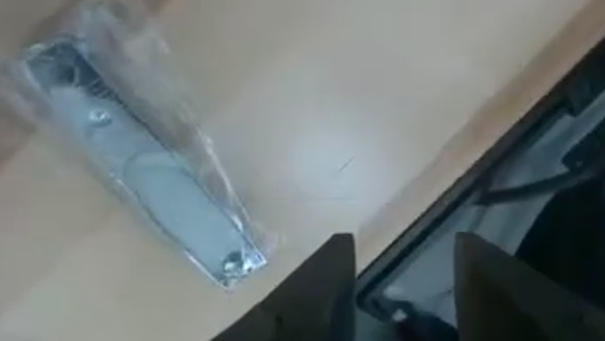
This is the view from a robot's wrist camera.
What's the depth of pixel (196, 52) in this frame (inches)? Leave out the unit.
5.2
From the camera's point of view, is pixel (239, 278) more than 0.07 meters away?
Yes
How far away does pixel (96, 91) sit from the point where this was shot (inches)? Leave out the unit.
5.0
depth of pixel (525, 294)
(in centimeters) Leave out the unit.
7.5
